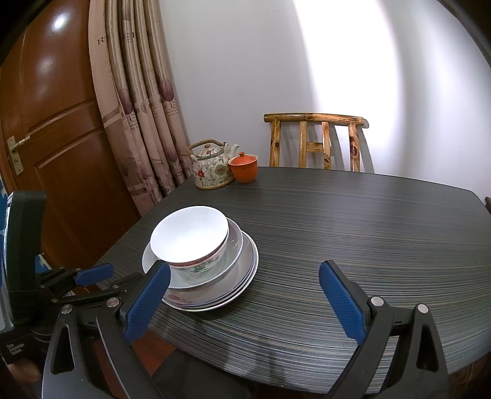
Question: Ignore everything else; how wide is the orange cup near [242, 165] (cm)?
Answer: About 7.6 centimetres.

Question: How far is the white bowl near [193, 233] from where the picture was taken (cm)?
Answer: Depth: 26.8 centimetres.

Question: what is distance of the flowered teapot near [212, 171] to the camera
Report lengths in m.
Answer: It's roughly 0.543 metres from the lens.

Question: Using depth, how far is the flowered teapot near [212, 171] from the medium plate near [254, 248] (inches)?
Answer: Straight line: 13.0 inches.

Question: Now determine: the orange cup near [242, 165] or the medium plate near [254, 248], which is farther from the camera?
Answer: I think the orange cup.

